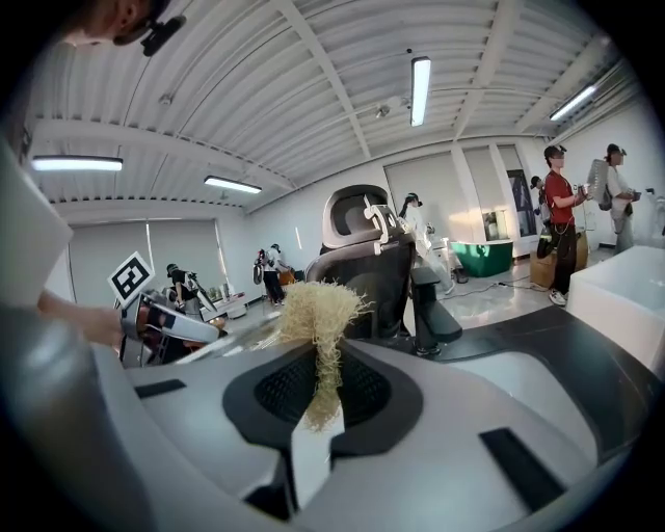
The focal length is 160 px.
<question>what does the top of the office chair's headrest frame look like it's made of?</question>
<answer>black plastic</answer>
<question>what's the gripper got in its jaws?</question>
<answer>a bundle of straw-coloured fibres</answer>
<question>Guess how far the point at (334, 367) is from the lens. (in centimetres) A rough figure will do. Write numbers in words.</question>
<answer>Nine centimetres.</answer>
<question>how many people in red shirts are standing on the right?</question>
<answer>there's one person in a red shirt.</answer>
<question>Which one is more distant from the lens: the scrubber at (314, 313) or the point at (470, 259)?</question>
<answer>The point at (470, 259).</answer>
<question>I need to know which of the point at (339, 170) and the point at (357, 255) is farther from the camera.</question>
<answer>The point at (339, 170).</answer>
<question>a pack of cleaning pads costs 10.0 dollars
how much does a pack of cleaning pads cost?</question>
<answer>a pack of cleaning pads costs 10.0 dollars.</answer>
